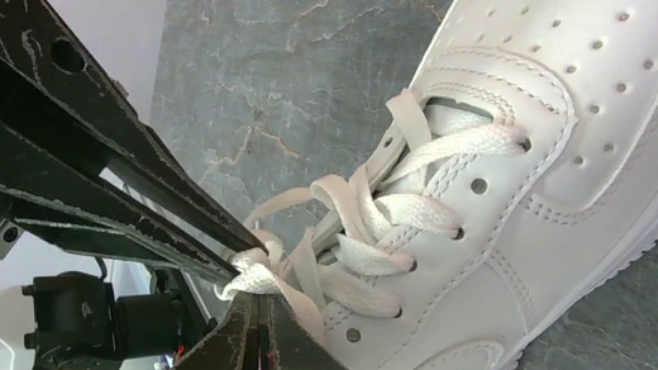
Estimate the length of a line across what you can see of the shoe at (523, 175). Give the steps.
Real size ≈ 8.3 cm
Edge pixels: (414, 80), (626, 264)
Apparent size = sqrt((626 - 414)^2 + (264 - 80)^2) = 281 px
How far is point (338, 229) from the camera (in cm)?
15.0
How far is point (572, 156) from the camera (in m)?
0.118
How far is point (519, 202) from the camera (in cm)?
12.2
